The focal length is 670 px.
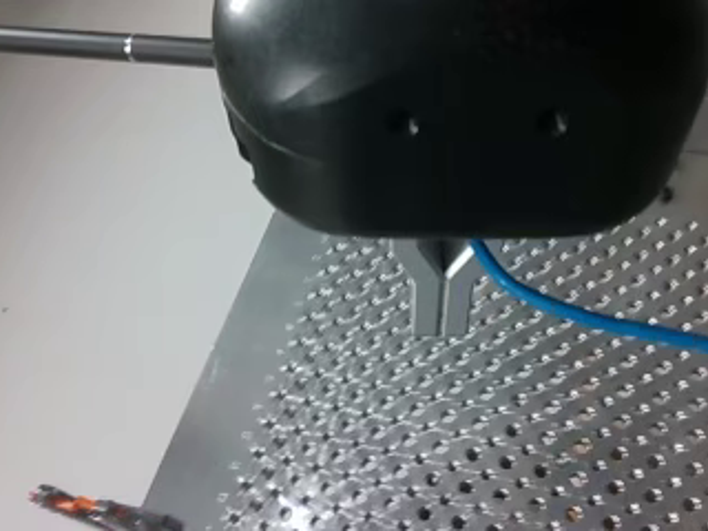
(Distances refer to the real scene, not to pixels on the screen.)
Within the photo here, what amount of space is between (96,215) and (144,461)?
0.602 meters

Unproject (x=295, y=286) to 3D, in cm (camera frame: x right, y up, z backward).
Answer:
(-4.2, -1.5, -48.8)

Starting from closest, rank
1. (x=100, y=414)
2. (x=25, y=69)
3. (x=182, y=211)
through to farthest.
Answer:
(x=100, y=414), (x=182, y=211), (x=25, y=69)

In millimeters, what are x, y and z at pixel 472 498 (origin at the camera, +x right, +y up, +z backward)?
(68, -134, -379)

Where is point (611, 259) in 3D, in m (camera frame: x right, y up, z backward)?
(0.174, 0.004, -0.447)

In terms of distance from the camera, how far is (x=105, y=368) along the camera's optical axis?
129.3 centimetres

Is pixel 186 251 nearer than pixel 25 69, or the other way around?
pixel 186 251

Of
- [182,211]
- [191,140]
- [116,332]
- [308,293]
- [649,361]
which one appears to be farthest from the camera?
[191,140]

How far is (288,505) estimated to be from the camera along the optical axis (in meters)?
0.400

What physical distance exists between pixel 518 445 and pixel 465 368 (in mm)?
59

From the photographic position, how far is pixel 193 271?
4.535 feet

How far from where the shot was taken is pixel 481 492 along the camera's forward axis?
380 mm

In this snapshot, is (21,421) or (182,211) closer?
(21,421)

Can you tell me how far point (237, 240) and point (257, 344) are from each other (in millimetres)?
958

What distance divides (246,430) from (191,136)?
127.6cm

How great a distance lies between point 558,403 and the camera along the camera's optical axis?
40.0cm

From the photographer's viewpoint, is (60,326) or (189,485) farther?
(60,326)

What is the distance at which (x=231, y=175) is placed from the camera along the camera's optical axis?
1.509 metres

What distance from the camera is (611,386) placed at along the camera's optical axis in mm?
399

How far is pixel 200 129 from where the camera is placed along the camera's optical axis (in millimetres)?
1610

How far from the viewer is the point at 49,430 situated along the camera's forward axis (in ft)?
4.082

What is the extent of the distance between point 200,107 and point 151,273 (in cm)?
47.2

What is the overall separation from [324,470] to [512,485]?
0.113 m
